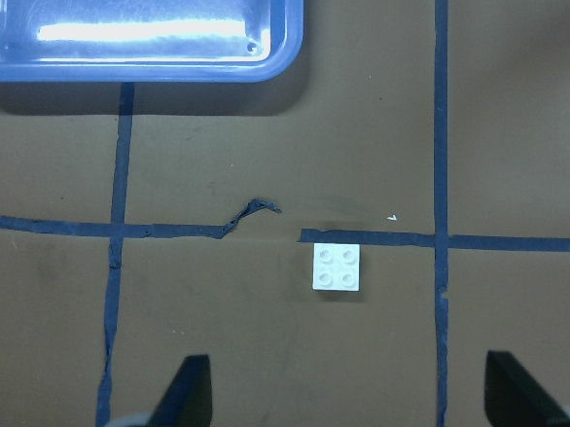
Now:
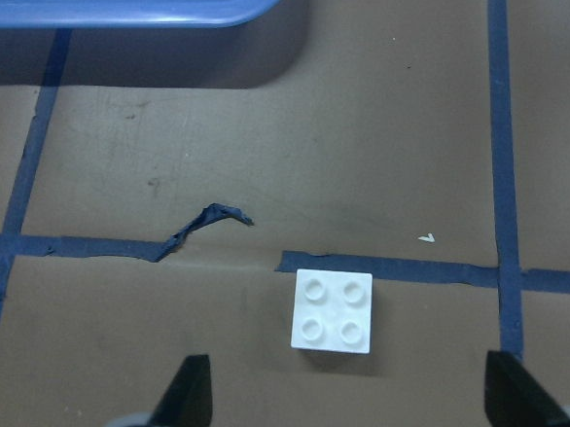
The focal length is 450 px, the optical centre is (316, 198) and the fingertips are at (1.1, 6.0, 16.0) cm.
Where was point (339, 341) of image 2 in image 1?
[341, 284]
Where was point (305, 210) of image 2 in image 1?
[315, 202]
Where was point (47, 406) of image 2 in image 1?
[161, 330]
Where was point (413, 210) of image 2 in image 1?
[383, 200]
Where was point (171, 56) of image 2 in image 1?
[213, 91]
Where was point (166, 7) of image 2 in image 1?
[216, 67]
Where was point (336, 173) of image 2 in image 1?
[333, 176]
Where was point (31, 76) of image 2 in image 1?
[110, 107]
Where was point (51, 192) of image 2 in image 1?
[140, 193]
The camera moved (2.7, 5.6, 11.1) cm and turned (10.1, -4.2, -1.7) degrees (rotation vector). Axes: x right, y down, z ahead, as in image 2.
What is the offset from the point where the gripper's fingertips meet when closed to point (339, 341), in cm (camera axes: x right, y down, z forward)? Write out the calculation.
Same point in image 1: (341, 284)
Lens distortion: small
With the camera's turn undone = (341, 284) rotated by (-10.1, 4.2, 1.7) degrees = (373, 372)
Parallax in x = 373 - 339 = 34 px
Pixels from centre = 373 - 316 = 57 px
Depth = (focal length * move right - pixels from centre * move ahead) / parallax = (450 * 2.7 - 57 * 11.1) / 34 = (1215 - 632.7) / 34 = 582.3 / 34 = 17.1 cm
Right of the camera = (x - centre x) * depth / focal length = (339 - 316) * 17.1 / 450 = 0.9 cm
Down from the camera = (y - centre y) * depth / focal length = (341 - 198) * 17.1 / 450 = 5.4 cm
Offset = (right, down, depth) - fingertips = (0.9, 5.4, 17.1) - (1.1, 6.0, 16.0) = (-0.2, -0.6, 1.1) cm
Between the fingers? maybe
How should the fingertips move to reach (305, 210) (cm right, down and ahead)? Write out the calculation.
Same point in image 1: (315, 202)
Lens distortion: small
With the camera's turn undone = (315, 202) rotated by (-10.1, 4.2, 1.7) degrees = (347, 283)
Parallax in y = 283 - 210 = 73 px
Pixels from centre = 283 - 198 = 85 px
Depth = (focal length * move down - pixels from centre * move ahead) / parallax = (450 * 5.6 - 85 * 11.1) / 73 = (2520 - 943.5) / 73 = 1576.5 / 73 = 21.6 cm
Right of the camera = (x - centre x) * depth / focal length = (305 - 316) * 21.6 / 450 = -0.5 cm
Down from the camera = (y - centre y) * depth / focal length = (210 - 198) * 21.6 / 450 = 0.6 cm
Offset = (right, down, depth) - fingertips = (-0.5, 0.6, 21.6) - (1.1, 6.0, 16.0) = (-1.6, -5.4, 5.6) cm
Between the fingers? no
